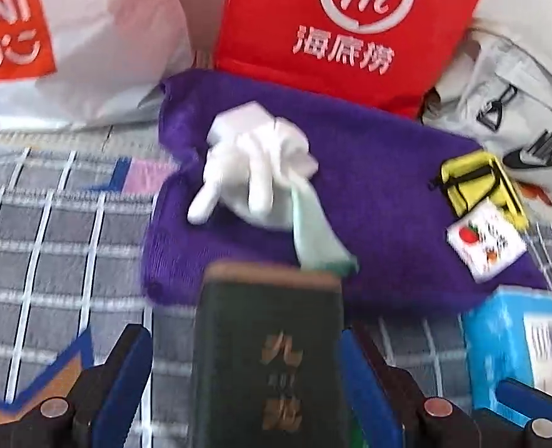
> For point (127, 120) and point (377, 304), whose distance to the camera is larger?
Between point (127, 120) and point (377, 304), the object deeper in the scene is point (127, 120).
> For point (516, 212) and point (377, 305), whose distance to the camera is larger?
Between point (516, 212) and point (377, 305), the object deeper in the scene is point (516, 212).
> For point (468, 231) and point (2, 272), whose distance to the camera is larger?
Between point (468, 231) and point (2, 272), the object deeper in the scene is point (468, 231).
> What is the depth value of point (55, 81) (centimeters)?
The distance from the camera to point (55, 81) comes out to 23.1 cm.
